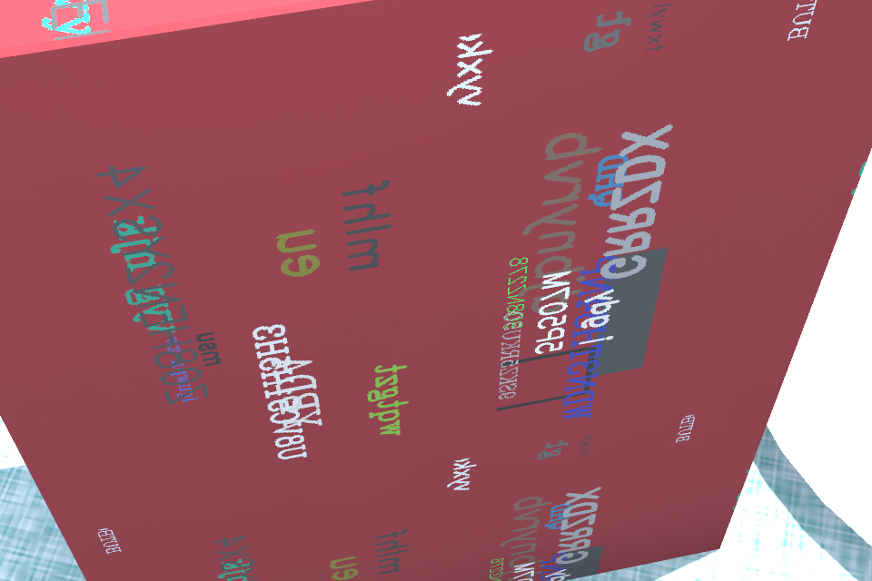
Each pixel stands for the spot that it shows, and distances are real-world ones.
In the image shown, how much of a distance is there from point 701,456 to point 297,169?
148 millimetres

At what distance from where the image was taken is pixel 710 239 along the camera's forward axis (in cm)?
25.1

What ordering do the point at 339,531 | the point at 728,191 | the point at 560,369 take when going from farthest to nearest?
the point at 339,531, the point at 560,369, the point at 728,191

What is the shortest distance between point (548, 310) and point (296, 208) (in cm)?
5.9

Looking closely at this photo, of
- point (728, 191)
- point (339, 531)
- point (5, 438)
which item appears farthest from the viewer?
point (5, 438)

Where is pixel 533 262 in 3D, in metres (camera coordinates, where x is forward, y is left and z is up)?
(0.245, -0.017, 0.005)

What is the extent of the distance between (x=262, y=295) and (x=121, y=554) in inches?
3.68

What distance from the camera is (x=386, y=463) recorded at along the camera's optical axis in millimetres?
293

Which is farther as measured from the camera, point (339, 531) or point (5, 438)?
point (5, 438)

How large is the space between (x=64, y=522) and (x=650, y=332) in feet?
0.400

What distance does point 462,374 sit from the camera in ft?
0.888

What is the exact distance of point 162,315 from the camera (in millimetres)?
235

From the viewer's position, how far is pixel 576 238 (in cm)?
24.2

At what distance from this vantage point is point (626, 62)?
0.208 meters

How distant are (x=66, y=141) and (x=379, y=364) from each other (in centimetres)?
8.4

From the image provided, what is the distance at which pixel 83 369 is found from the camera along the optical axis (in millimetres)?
242

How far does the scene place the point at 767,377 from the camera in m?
0.298

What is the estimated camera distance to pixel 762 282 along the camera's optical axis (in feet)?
0.874

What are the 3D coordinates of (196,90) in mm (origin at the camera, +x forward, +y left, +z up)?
(194, 32, 27)

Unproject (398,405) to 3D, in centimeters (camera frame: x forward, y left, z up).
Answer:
(27.5, 0.7, -2.2)

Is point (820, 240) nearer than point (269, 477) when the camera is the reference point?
Yes

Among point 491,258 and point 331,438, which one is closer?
point 491,258

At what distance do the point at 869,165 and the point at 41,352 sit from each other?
11.02 inches
